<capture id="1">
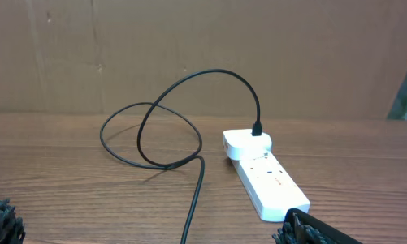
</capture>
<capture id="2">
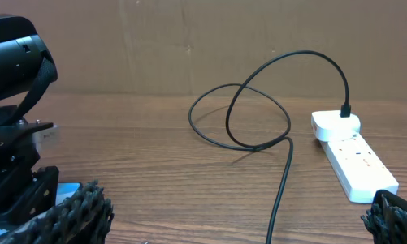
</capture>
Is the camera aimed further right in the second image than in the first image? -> no
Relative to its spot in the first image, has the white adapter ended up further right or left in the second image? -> right
